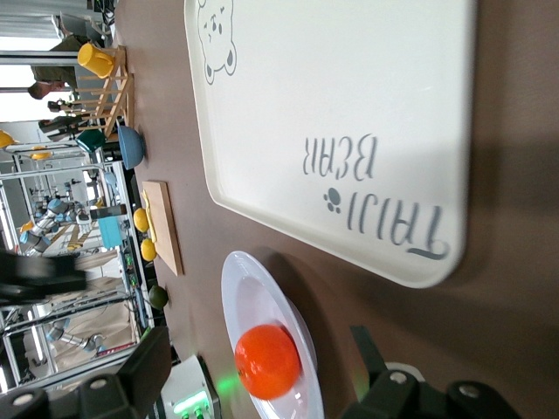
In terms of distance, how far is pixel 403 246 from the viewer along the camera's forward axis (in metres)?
0.203

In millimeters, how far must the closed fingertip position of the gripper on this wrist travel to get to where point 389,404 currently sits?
82

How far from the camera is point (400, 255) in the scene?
206mm

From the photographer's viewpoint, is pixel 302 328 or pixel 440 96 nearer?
pixel 440 96

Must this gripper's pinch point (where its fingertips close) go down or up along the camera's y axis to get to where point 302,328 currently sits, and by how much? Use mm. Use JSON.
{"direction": "down", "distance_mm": 55}

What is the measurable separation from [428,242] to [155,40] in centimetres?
64.4

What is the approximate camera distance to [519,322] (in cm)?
15.4

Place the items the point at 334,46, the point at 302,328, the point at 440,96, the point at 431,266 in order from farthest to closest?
the point at 302,328
the point at 334,46
the point at 431,266
the point at 440,96

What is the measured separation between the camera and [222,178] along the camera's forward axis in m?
0.449

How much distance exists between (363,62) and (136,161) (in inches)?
36.98

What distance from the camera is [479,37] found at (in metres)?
0.145

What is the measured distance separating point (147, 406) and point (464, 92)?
18.6cm

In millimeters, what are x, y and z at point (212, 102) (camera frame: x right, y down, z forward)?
(-88, -138, 429)

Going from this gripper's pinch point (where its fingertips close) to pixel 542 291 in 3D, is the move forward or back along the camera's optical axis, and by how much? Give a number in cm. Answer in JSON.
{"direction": "back", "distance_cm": 2.1}

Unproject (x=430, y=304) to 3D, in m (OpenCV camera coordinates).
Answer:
(0.087, 0.055, 0.196)

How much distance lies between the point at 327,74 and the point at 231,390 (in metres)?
0.633

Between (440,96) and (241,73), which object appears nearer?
(440,96)

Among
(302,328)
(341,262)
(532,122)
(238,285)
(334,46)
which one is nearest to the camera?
(532,122)

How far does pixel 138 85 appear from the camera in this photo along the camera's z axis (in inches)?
35.19

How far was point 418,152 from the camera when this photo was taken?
18.0 cm

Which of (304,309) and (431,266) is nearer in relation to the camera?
(431,266)

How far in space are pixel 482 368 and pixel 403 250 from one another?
0.073 metres

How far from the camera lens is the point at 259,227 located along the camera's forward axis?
1.273 ft

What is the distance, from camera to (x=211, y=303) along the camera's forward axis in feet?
2.153

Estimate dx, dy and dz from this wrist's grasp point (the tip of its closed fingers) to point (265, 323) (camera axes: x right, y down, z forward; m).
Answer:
(-0.008, 0.074, 0.237)

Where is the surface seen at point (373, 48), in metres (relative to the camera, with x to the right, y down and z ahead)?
(0.053, -0.093, 0.193)

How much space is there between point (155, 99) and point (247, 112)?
1.596 ft
